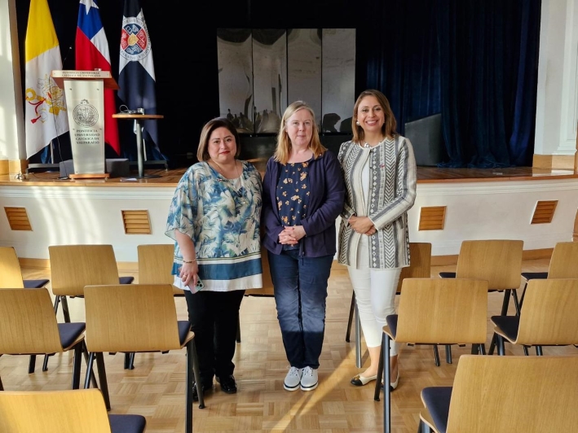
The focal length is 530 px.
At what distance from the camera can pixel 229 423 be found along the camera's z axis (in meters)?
2.41

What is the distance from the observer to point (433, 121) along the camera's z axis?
26.8ft

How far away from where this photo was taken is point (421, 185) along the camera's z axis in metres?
5.03

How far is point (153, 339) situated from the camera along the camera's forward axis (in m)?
2.16

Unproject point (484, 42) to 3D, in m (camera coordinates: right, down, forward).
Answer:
(2.89, -2.57, 7.86)

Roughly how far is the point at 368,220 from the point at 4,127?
212 inches

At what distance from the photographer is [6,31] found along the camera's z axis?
609 centimetres

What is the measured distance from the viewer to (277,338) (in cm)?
348

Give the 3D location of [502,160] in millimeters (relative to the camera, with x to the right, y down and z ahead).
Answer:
(3066, -802, 7629)

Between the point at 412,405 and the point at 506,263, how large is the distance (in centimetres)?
95

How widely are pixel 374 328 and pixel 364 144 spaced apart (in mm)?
937

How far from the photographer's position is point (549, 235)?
214 inches

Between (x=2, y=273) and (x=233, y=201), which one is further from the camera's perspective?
(x=2, y=273)

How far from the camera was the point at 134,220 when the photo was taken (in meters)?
5.16

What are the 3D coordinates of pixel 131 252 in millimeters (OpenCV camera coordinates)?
(-1543, 356, 5211)

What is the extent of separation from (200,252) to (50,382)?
1220 millimetres

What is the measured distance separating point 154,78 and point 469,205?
14.2 ft

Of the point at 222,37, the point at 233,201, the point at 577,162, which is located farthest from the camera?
the point at 222,37

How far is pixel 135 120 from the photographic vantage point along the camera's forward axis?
589 cm

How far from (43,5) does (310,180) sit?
556 centimetres

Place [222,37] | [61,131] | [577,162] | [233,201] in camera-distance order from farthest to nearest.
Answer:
1. [222,37]
2. [61,131]
3. [577,162]
4. [233,201]

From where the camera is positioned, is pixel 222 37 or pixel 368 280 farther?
pixel 222 37

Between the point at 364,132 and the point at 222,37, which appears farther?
the point at 222,37
